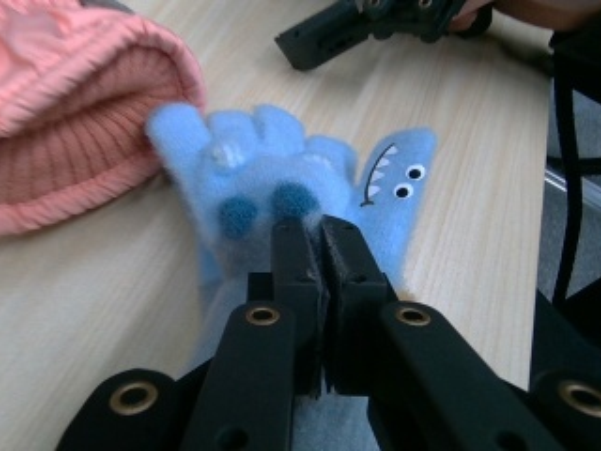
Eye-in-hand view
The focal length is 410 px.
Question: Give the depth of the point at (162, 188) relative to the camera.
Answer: Around 16.0 cm

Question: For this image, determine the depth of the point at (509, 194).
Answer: Around 22.1 cm

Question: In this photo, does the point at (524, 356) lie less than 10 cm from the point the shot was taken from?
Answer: No

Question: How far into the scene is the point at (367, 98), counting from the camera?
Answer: Around 22.1 cm

